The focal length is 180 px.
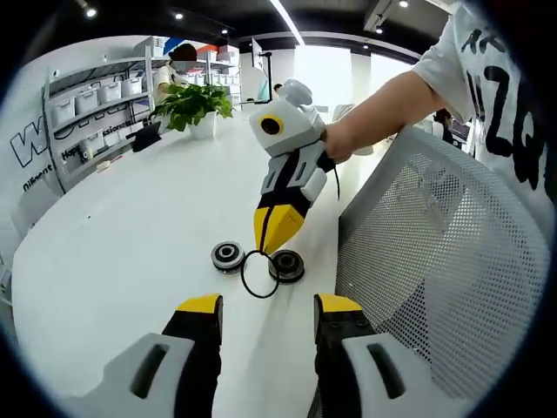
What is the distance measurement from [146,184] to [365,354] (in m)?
0.59

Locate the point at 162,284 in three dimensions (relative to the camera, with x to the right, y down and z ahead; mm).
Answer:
(-153, 97, 198)

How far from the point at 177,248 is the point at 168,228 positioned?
0.06 metres

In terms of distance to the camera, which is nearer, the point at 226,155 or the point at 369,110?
the point at 369,110

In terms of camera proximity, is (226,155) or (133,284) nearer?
(133,284)

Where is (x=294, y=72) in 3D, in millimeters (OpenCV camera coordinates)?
(460, -3624, 3796)

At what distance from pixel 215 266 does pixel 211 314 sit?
145 mm

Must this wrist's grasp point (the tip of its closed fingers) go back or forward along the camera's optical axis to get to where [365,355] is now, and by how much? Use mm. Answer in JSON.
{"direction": "back", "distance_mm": 68}

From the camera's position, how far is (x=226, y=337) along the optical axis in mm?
153

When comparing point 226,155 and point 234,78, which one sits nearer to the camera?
point 226,155

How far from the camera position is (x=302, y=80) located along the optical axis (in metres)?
3.87

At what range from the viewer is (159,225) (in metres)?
0.29

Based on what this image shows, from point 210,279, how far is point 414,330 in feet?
0.77

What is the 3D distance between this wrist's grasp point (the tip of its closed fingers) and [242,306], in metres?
0.09

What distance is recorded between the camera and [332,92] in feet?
12.71

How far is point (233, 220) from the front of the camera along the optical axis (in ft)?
1.00

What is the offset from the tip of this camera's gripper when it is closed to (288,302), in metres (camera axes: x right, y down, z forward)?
(0.009, 0.043, 0.072)

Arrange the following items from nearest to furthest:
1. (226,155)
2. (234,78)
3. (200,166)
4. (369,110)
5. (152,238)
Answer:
(369,110)
(152,238)
(200,166)
(226,155)
(234,78)

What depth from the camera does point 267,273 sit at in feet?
0.73

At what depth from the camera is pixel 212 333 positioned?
6.6 centimetres

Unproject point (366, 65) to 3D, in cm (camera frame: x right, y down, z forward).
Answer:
(232.1, -377.2, 320.7)

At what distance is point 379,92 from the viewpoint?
0.717 feet

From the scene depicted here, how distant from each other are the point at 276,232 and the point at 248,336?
4.41 inches

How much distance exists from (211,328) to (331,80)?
5.19m

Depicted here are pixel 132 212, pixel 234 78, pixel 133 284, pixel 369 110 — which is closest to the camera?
pixel 133 284

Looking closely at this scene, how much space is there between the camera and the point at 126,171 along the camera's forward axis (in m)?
0.55

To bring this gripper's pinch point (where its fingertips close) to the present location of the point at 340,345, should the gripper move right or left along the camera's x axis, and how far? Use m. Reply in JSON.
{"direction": "right", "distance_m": 0.023}
